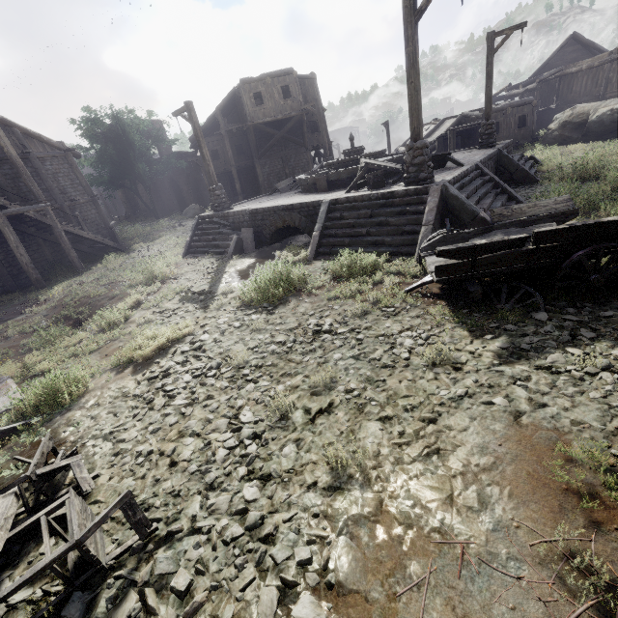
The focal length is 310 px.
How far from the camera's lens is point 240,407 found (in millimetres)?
4500

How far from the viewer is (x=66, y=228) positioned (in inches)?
680

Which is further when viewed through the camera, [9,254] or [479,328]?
[9,254]

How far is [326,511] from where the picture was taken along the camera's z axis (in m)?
2.94

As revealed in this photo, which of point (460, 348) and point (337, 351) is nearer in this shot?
point (460, 348)

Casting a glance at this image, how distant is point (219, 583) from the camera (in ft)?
8.53

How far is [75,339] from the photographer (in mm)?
8578

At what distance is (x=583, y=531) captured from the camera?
2.28 metres

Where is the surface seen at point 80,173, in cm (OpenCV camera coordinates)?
(-1521, -904, 2058)

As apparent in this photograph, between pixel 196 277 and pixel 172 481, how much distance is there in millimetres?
8751

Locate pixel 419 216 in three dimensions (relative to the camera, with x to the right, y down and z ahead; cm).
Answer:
(304, -254, 850)

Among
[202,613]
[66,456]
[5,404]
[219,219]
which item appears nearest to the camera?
[202,613]

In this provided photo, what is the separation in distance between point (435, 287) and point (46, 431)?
7523mm

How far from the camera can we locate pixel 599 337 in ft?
13.9

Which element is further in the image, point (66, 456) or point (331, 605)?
point (66, 456)

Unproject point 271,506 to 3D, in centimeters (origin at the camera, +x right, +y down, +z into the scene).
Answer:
(-37, 198, 310)

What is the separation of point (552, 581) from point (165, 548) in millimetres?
3198

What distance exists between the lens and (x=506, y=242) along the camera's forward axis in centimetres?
516

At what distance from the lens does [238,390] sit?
4.85 metres

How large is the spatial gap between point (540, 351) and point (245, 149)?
1265 inches

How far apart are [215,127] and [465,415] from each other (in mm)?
35385

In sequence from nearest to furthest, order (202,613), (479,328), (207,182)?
(202,613)
(479,328)
(207,182)

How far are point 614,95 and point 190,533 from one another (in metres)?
40.3
